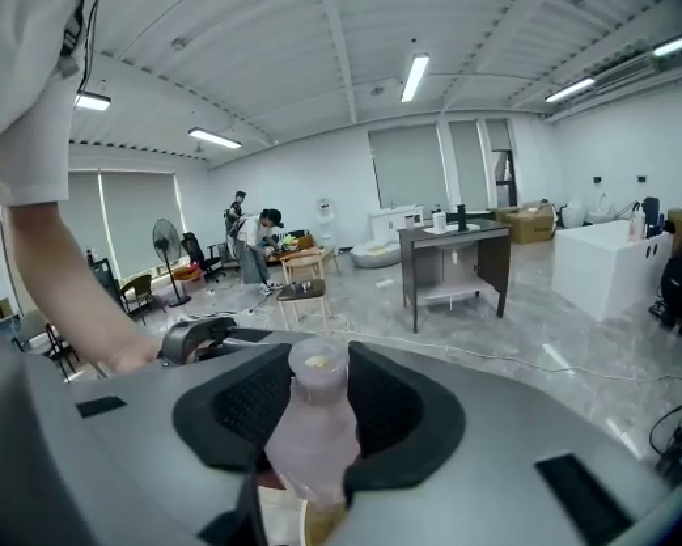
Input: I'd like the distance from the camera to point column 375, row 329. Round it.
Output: Maybe 172 cm.
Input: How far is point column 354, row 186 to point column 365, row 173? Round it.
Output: My estimate is 39 cm.
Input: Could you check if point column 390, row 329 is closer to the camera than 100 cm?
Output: No.
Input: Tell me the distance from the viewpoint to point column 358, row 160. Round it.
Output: Approximately 390 cm.
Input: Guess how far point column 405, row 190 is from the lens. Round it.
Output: 405 cm, roughly.
